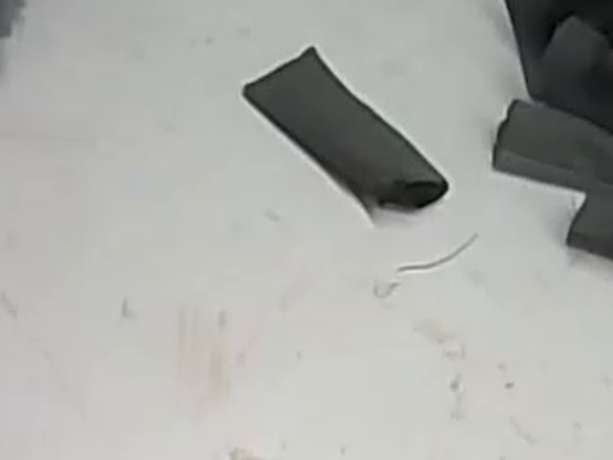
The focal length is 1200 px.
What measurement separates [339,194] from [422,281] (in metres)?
0.057

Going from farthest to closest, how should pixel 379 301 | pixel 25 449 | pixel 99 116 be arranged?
pixel 99 116
pixel 379 301
pixel 25 449

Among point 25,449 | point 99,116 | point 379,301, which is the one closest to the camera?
point 25,449

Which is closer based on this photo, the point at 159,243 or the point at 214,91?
the point at 159,243

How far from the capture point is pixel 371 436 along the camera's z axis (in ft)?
1.567

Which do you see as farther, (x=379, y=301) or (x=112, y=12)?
(x=112, y=12)

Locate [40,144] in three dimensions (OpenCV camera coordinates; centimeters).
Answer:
(-12.2, -3.9, 55.4)

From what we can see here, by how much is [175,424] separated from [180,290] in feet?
0.206

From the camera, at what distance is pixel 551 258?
53.4 cm

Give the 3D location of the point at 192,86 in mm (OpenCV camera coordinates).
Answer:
(-56, -70, 582)

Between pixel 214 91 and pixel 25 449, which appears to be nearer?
pixel 25 449

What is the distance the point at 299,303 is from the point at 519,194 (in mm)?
117

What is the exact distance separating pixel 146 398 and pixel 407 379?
0.344ft

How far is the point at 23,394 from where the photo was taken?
476mm

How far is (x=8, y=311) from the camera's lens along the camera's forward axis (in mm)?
498

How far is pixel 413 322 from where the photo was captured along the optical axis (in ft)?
1.676

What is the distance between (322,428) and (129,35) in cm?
23.3

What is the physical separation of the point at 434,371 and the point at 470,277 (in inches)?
2.02

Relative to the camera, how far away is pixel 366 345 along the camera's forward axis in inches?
19.76

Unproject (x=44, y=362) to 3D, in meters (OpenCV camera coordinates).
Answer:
(-0.104, 0.052, 0.485)

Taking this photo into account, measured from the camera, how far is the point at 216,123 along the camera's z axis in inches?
22.44

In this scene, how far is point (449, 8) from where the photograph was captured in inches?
24.88

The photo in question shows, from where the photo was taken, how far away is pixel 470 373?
49.6 centimetres
